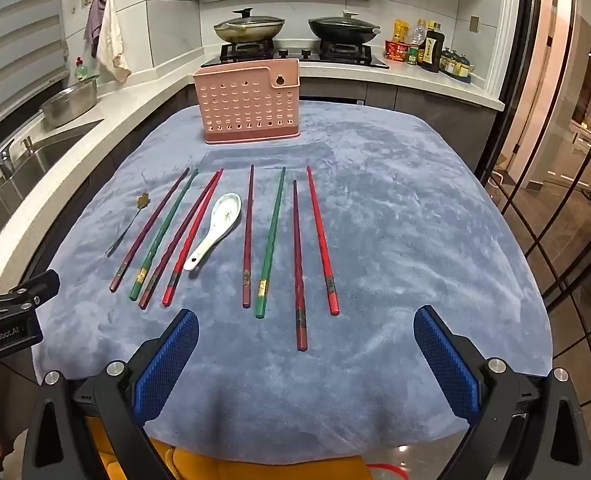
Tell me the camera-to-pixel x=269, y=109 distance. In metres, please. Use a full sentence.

The distance from the camera to pixel x=269, y=109 is 0.436 m.

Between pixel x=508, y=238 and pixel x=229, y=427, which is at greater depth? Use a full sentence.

Of pixel x=508, y=238 and pixel x=229, y=427, the one sitting further away is pixel x=508, y=238.

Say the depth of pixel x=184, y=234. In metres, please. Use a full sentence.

Looking through the camera, pixel x=184, y=234 is about 0.309 m away.

